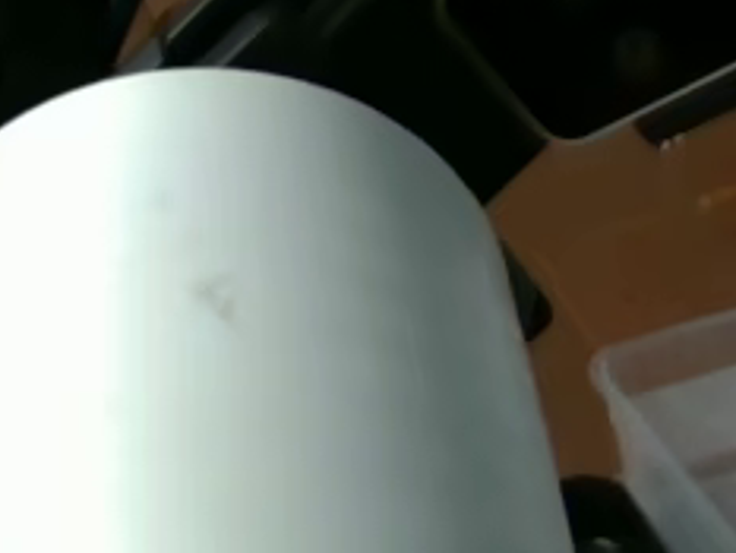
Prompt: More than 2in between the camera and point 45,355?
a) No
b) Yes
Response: b) Yes

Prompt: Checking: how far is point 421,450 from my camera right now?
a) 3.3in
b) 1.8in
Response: a) 3.3in

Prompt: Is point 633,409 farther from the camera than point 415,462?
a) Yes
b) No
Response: a) Yes

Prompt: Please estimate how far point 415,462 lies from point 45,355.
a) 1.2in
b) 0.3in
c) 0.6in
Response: a) 1.2in

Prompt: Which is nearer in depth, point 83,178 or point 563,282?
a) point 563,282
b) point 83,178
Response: b) point 83,178

